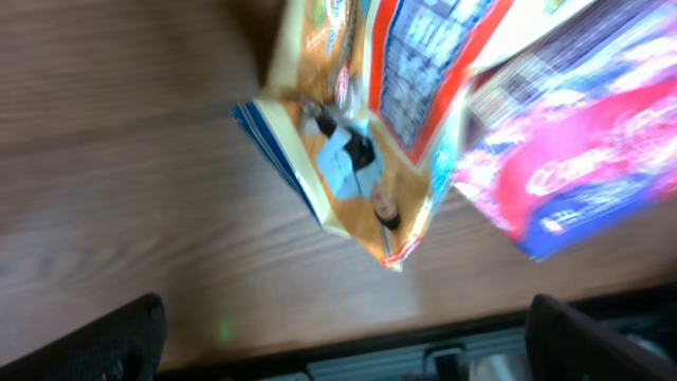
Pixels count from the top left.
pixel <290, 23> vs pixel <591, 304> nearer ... pixel <290, 23>
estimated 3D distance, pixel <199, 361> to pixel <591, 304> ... 43.4 centimeters
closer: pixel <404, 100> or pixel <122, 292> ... pixel <404, 100>
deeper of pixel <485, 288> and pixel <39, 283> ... pixel <485, 288>
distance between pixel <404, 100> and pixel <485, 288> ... 26.4 centimeters
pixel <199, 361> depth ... 38.0 centimeters
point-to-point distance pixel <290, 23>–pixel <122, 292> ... 27.0 centimeters
